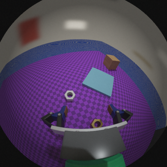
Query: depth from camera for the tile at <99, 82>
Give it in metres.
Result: I'd estimate 0.198 metres.
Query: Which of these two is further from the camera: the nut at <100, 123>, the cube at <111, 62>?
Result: The cube is farther.
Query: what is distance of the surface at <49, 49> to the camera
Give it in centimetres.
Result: Around 193.3 centimetres.
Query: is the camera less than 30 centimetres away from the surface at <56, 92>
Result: yes
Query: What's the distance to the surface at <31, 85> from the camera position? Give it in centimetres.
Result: Somewhere near 15.7 centimetres.
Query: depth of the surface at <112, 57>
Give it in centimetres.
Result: Maybe 24.6 centimetres.
